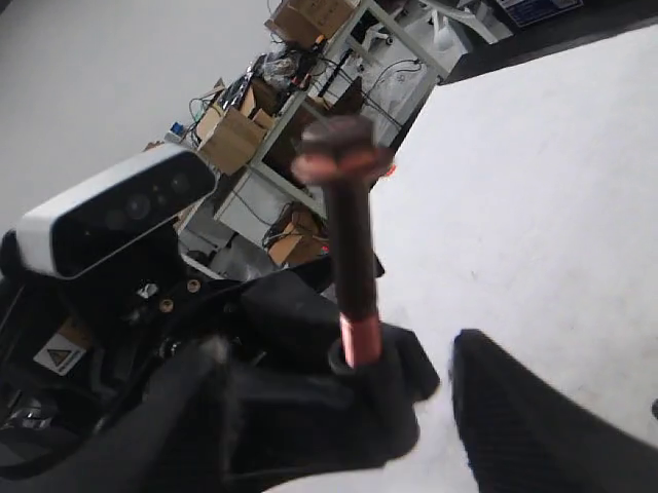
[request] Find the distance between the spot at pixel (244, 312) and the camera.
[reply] 0.226 m
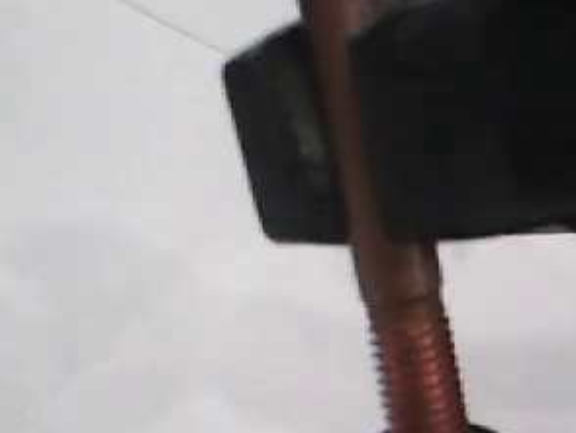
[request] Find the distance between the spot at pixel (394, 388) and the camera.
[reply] 0.103 m
